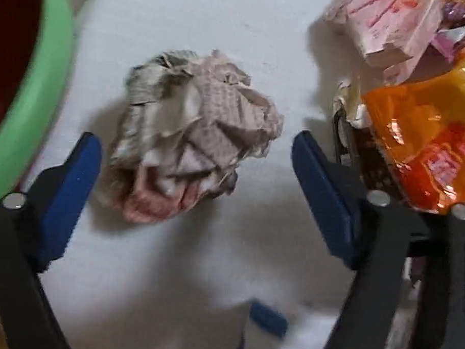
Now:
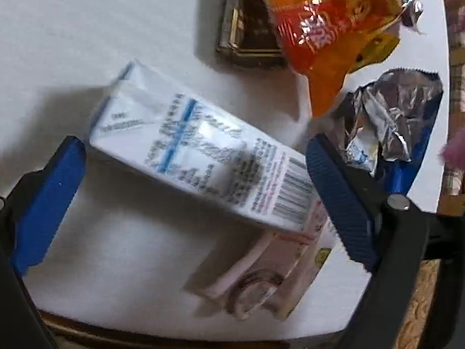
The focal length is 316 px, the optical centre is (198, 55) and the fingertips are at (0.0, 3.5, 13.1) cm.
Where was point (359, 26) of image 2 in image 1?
out of view
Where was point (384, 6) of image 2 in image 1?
out of view
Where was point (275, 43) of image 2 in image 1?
[399, 194]
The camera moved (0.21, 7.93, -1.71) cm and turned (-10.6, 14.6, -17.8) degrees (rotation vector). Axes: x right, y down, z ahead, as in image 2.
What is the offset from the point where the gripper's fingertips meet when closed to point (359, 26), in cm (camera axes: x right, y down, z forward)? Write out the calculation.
In image 1: out of view, so can't triangulate
Depth by eye ~ 18.1 cm
Right of the camera ~ 10.3 cm
Down from the camera ~ -1.8 cm
From the fingertips = (right, down, depth) - fingertips = (10.3, -1.8, 18.1) - (0.0, 3.5, 13.1) = (10.3, -5.3, 5.0) cm
Between the fingers? no
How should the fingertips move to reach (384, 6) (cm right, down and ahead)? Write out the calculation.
In image 1: out of view, so can't triangulate
Depth by eye ~ 17.9 cm
Right of the camera ~ 12.2 cm
Down from the camera ~ -3.2 cm
From the fingertips = (right, down, depth) - fingertips = (12.2, -3.2, 17.9) - (0.0, 3.5, 13.1) = (12.2, -6.7, 4.8) cm
Between the fingers? no
